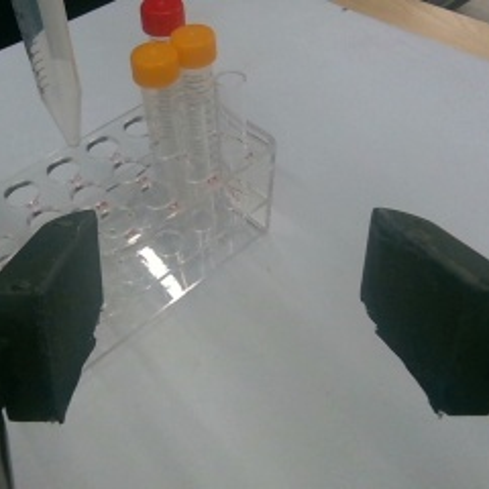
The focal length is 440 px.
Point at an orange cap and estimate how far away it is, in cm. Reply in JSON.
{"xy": [194, 37], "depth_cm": 19.5}
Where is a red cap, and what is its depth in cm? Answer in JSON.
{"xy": [164, 25], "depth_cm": 20.5}
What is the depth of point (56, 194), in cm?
21.6
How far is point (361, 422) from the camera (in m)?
0.207
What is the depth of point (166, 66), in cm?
18.7
